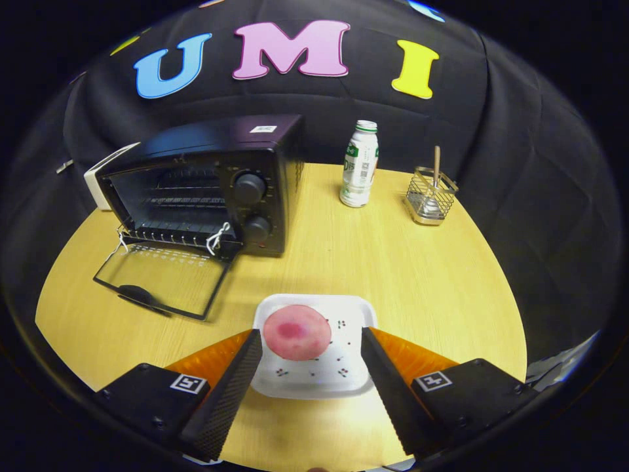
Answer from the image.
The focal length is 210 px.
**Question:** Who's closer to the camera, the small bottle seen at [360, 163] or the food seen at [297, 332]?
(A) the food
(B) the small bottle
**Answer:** (A) the food

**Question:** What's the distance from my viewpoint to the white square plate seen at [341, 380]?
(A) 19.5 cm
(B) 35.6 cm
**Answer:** (A) 19.5 cm

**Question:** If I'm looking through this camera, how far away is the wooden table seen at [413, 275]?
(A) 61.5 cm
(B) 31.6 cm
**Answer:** (B) 31.6 cm

